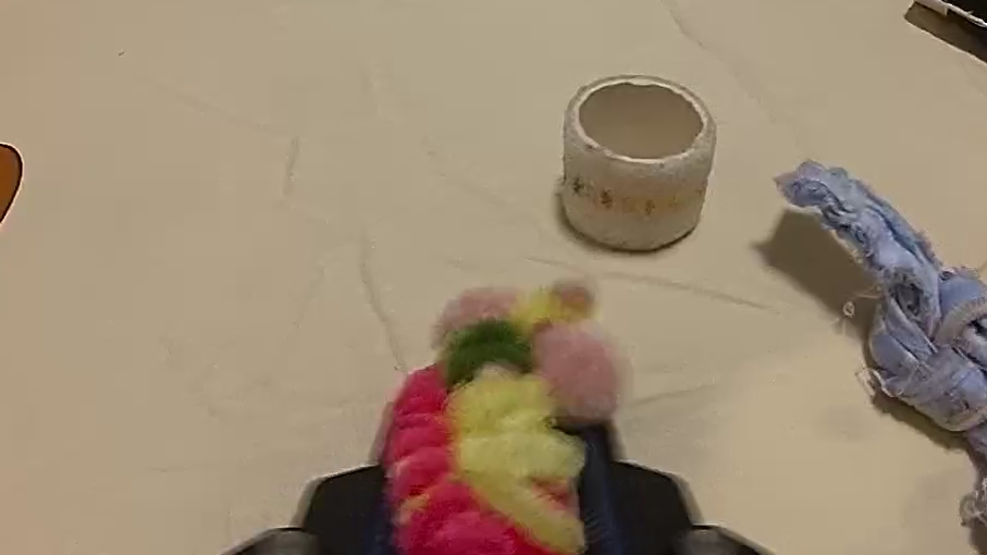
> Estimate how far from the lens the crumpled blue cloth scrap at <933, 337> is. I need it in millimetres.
I'd estimate 110 mm.
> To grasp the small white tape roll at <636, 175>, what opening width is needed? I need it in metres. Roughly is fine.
My estimate is 0.03 m.
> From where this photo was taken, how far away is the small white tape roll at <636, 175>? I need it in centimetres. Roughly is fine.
It's roughly 13 cm from the lens.
